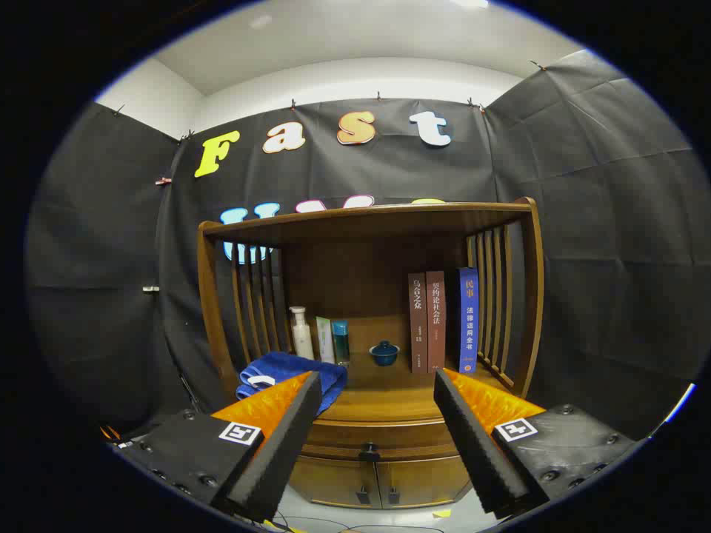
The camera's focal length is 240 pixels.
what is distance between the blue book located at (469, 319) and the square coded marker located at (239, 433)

489 mm

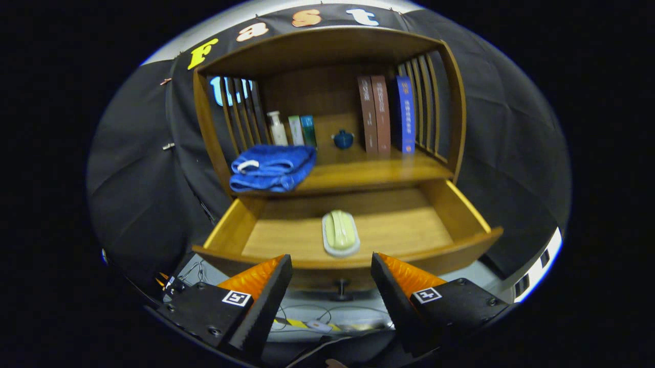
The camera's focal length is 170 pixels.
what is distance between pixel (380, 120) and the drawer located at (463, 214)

349 mm

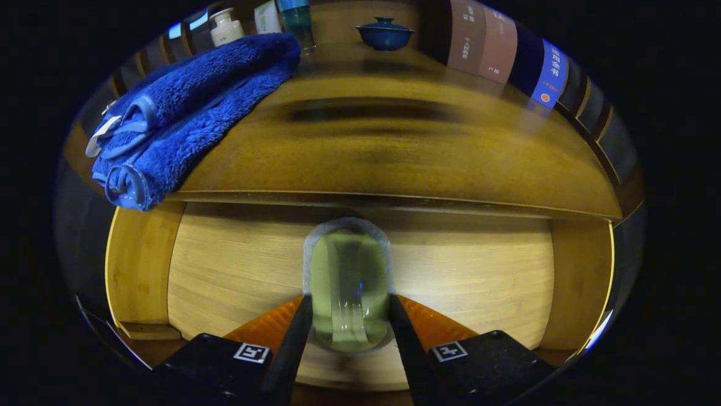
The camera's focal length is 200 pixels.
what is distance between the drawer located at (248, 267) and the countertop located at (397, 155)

183 mm

